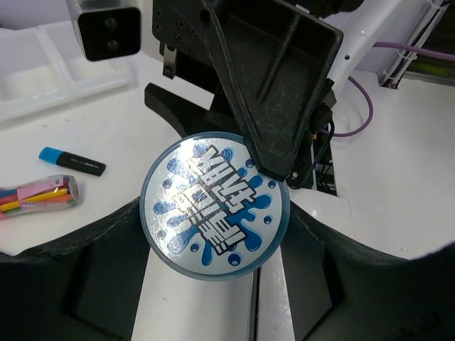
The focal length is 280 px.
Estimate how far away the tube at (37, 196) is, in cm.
39.7
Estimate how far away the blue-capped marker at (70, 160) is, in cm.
46.0
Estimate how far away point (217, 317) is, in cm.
34.8
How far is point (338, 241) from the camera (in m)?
0.087
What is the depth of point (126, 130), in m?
0.517
